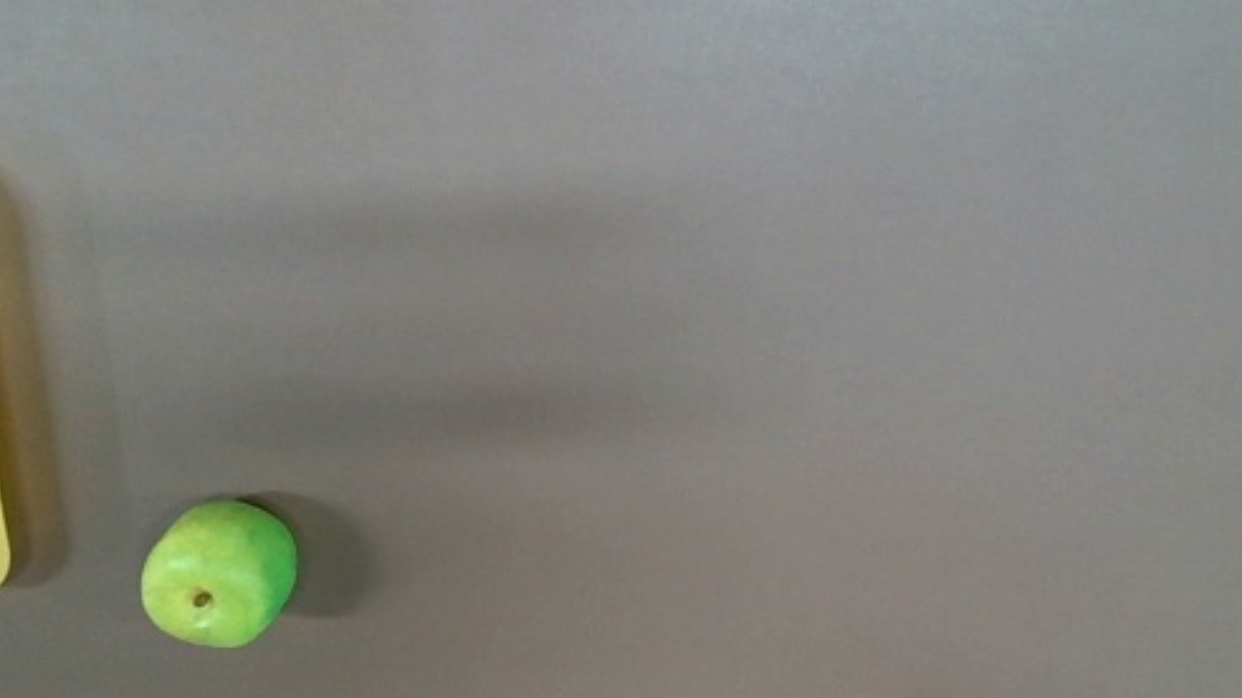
For the apple located at (218, 577), the width is 74 mm.
The estimated depth of the apple located at (218, 577) from the camera is 527 mm.
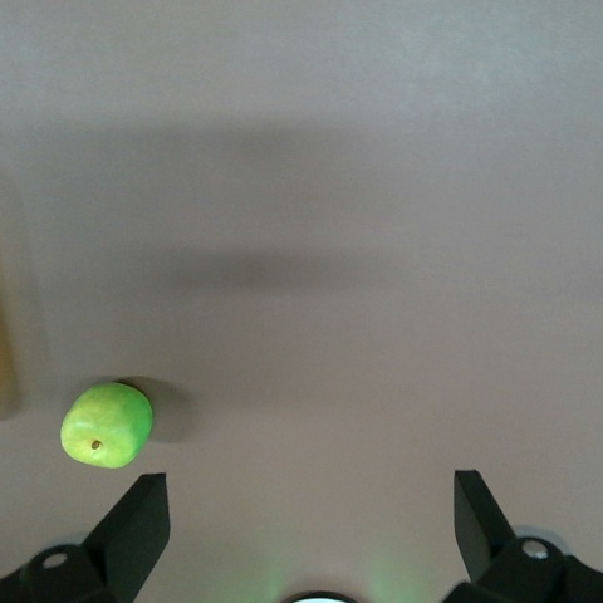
The estimated depth of the apple located at (107, 423) from the camera is 448 mm.
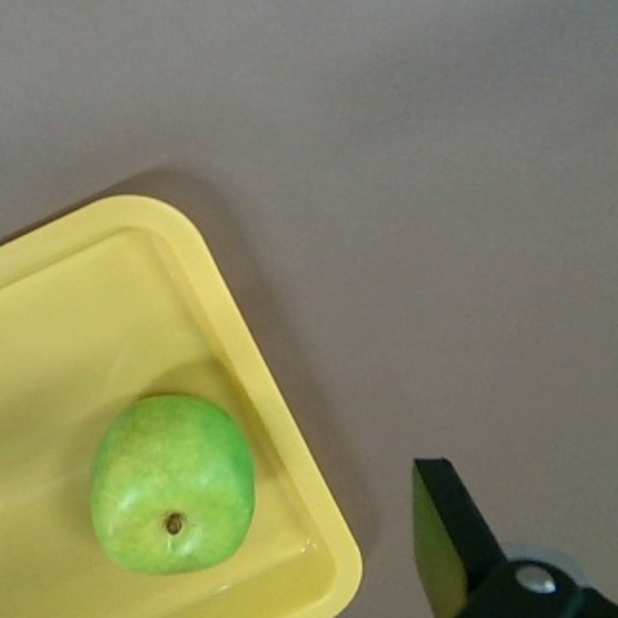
The estimated depth of the apple located at (174, 491) from the camera is 322 mm.
